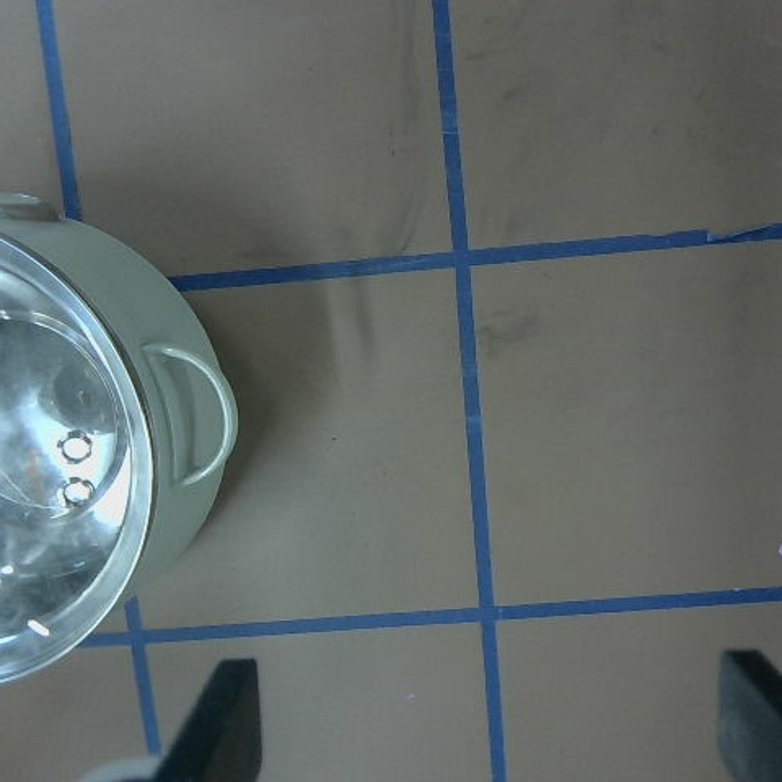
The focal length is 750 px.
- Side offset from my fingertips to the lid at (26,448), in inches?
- left by 9.8 inches
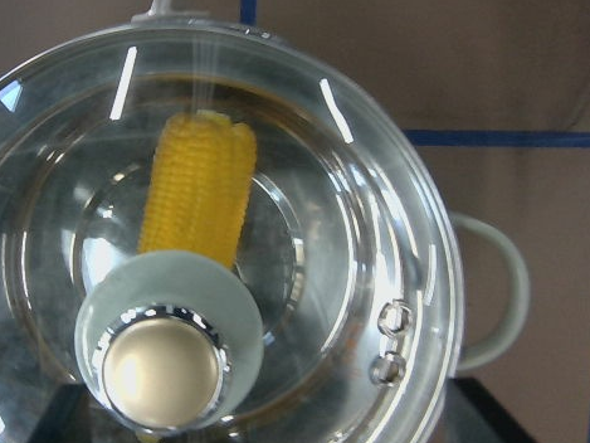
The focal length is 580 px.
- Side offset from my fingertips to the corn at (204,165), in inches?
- left by 0.8 inches
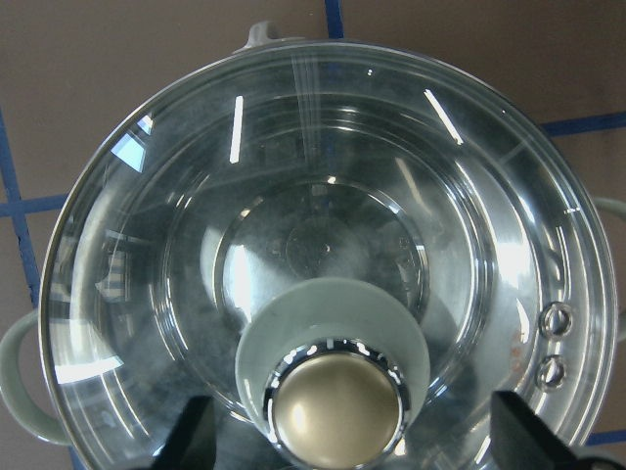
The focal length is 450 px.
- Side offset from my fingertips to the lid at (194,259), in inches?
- left by 3.3 inches
